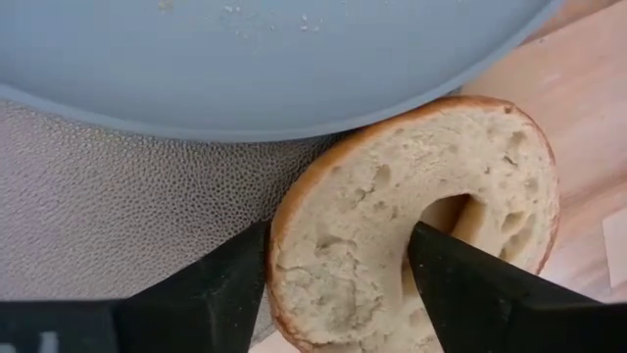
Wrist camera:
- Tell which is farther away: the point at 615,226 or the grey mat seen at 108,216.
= point at 615,226
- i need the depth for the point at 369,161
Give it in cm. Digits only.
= 10
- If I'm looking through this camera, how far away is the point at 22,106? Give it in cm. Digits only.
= 9
